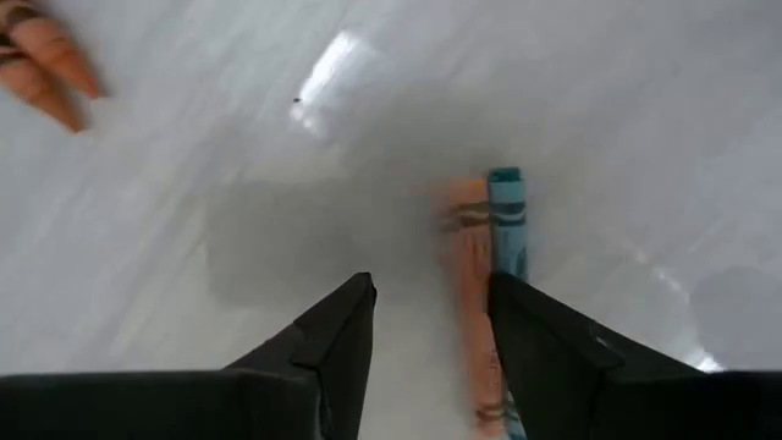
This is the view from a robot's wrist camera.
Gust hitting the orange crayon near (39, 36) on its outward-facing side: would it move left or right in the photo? right
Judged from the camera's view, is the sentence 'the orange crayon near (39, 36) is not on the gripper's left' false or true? false
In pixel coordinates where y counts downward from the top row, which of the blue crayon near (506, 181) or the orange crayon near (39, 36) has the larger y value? the blue crayon
